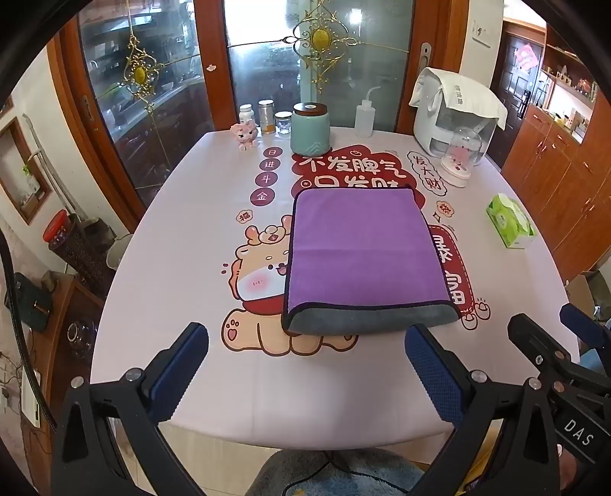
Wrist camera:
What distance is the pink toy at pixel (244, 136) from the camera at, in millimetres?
I'd estimate 611 mm.

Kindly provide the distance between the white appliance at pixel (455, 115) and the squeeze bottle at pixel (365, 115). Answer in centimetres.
approx 29 cm

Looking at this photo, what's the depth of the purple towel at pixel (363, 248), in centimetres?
It's 42 cm away.

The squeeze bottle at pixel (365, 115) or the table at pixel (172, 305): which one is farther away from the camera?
The farther one is the squeeze bottle.

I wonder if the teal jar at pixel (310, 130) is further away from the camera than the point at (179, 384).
yes

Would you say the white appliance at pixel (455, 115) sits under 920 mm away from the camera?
yes

